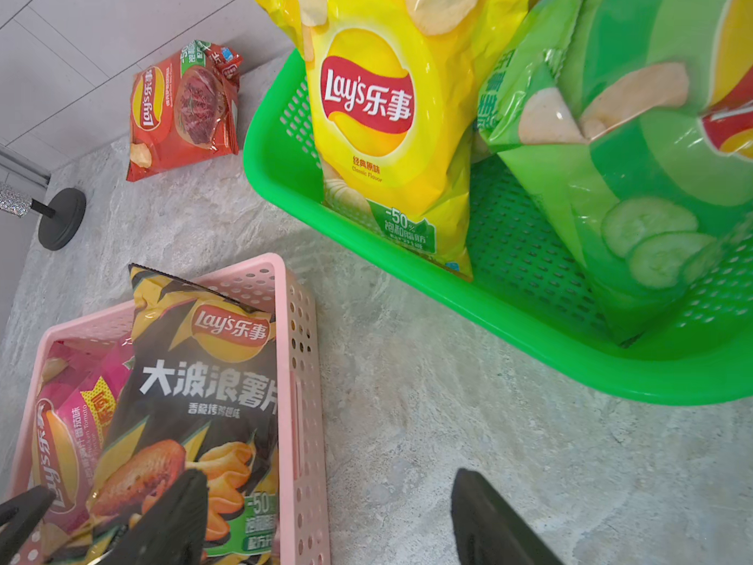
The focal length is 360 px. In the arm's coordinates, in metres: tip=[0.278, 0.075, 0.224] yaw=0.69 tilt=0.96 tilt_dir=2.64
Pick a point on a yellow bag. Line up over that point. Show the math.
Yellow bag: pixel (407, 24)
Spot straight below the gripper: (466, 459)
Offset right in the image ≈ 0.024 m (as if seen from straight overhead; perspective puts the point's pixel left of the landing spot)
Offset up in the image ≈ 0.198 m
Image right, in the arm's axes = (cos(yaw), sin(yaw)) = (cos(0.69), sin(0.69)) = (0.771, 0.637)
Image up, in the arm's axes = (-sin(yaw), cos(yaw)) = (-0.637, 0.771)
Move = offset right × image right + offset up × image up = 0.024 × (0.771, 0.637) + 0.198 × (-0.637, 0.771) = (-0.108, 0.168) m
Target = tip + move = (0.278, 0.075) + (-0.108, 0.168) = (0.170, 0.243) m
Distance to move = √((-0.108)² + 0.168²) = 0.200 m
Lined up already (within 0.02 m)? 0.200 ≥ 0.02, so no
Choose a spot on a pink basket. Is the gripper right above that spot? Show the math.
Pink basket: pixel (259, 281)
Spot straight below the gripper: (466, 459)
Offset right in the image ≈ -0.157 m
Offset up in the image ≈ 0.138 m
Image right, in the arm's axes = (cos(yaw), sin(yaw)) = (cos(0.69), sin(0.69)) = (0.771, 0.637)
Image up, in the arm's axes = (-sin(yaw), cos(yaw)) = (-0.637, 0.771)
Move = offset right × image right + offset up × image up = -0.157 × (0.771, 0.637) + 0.138 × (-0.637, 0.771) = (-0.209, 0.006) m
Target = tip + move = (0.278, 0.075) + (-0.209, 0.006) = (0.069, 0.081) m
Distance to move = √((-0.209)² + 0.006²) = 0.209 m
Lined up (within 0.02 m)? 0.209 ≥ 0.02, so no
